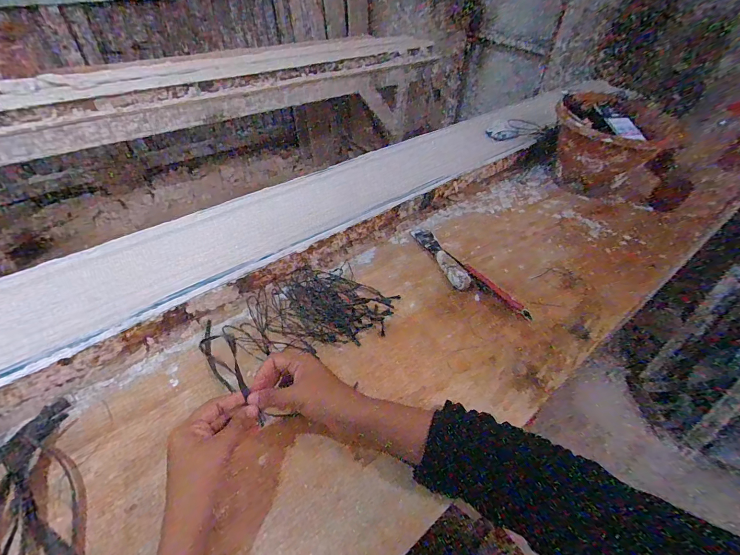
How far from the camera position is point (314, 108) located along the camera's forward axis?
7.846ft

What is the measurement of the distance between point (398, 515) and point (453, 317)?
0.918 ft

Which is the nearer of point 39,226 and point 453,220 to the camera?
point 453,220

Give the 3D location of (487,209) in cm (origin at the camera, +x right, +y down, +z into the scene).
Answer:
(26.0, -15.0, 75.9)

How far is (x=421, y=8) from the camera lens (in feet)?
6.813

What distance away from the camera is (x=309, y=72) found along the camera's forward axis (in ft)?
4.825

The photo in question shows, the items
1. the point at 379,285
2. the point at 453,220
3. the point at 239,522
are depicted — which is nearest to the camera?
the point at 239,522

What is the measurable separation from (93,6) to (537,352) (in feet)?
7.956

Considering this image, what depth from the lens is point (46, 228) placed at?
2.026 meters

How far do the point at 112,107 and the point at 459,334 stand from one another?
51.20 inches

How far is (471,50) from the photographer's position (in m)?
1.849

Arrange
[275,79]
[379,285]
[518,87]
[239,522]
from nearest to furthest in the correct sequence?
1. [239,522]
2. [379,285]
3. [275,79]
4. [518,87]

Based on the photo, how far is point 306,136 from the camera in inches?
98.34

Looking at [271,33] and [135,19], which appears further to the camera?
[271,33]

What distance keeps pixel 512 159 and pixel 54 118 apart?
4.364ft

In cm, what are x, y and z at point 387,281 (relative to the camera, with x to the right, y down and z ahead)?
(3.0, 0.6, 59.3)

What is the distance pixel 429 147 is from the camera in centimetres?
86.0

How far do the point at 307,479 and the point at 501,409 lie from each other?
253 millimetres

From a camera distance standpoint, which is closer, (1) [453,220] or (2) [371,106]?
(1) [453,220]

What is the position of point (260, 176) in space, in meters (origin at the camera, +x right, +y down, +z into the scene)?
(-0.811, -0.751, 2.536)

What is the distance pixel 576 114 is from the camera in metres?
0.722

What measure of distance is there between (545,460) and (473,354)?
0.581 feet

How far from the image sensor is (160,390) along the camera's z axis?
443 mm
